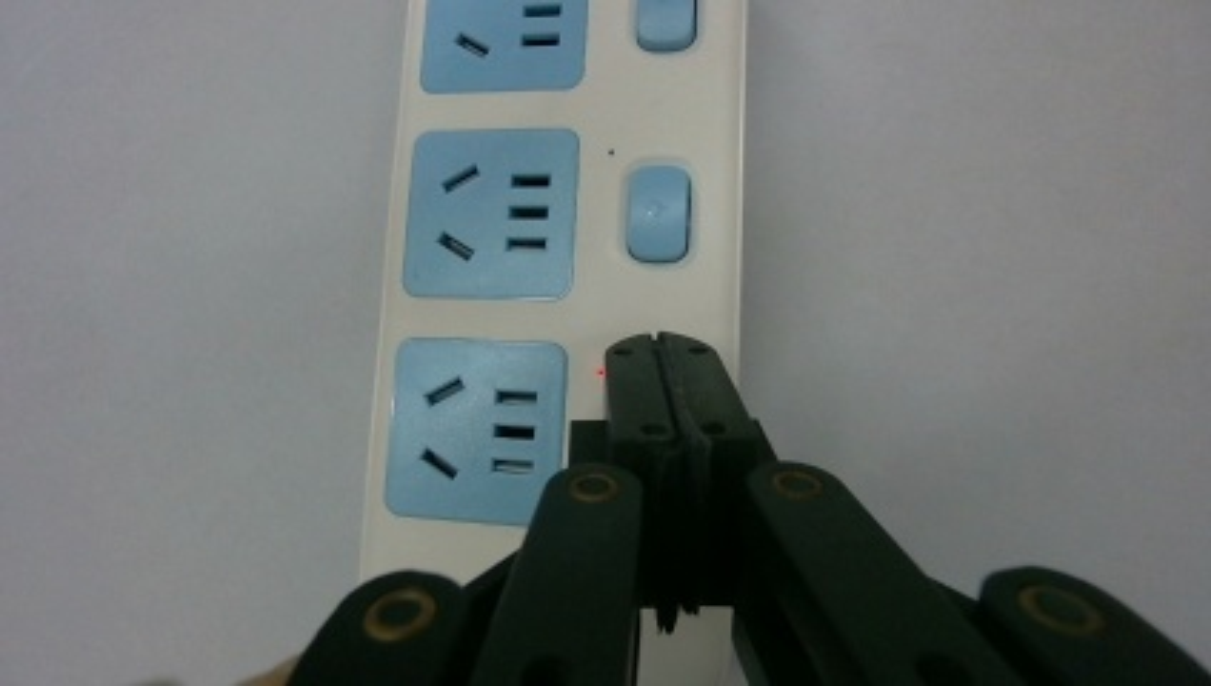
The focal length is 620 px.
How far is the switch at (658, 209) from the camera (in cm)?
11.9
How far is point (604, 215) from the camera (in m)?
0.12
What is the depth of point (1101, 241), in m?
0.13
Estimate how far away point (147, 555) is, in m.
0.16
